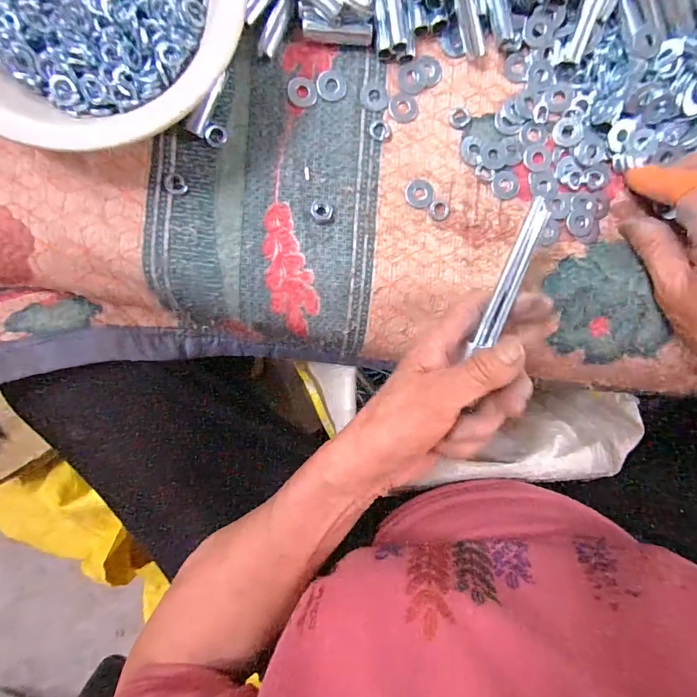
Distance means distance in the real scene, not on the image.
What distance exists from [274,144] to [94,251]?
4.91 inches

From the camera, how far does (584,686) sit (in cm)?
17.4

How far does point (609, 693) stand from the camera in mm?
172

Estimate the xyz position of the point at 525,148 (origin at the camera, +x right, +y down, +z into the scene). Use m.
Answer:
(0.118, -0.134, 0.268)

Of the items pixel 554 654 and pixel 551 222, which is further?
pixel 551 222

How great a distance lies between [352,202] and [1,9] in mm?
203

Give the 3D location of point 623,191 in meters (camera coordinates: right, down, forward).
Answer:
(0.188, -0.107, 0.275)

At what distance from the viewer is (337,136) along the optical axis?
258mm

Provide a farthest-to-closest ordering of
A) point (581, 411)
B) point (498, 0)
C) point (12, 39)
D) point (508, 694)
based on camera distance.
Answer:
1. point (581, 411)
2. point (498, 0)
3. point (12, 39)
4. point (508, 694)

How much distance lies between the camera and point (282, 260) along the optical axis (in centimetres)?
25.3

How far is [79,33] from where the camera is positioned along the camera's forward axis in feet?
0.688

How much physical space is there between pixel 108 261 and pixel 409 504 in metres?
0.291

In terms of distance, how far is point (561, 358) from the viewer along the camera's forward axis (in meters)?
0.293

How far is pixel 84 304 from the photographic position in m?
0.268

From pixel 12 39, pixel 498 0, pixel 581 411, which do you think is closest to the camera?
pixel 12 39

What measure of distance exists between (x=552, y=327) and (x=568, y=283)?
3.1 cm

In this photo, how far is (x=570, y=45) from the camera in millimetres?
256

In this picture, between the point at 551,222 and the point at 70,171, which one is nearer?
the point at 70,171

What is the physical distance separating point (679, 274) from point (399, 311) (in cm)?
16.8

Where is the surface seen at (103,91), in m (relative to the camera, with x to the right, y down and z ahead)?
(-0.129, -0.135, 0.212)

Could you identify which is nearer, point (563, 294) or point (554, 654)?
point (554, 654)

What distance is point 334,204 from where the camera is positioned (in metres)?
0.259

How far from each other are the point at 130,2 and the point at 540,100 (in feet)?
0.808
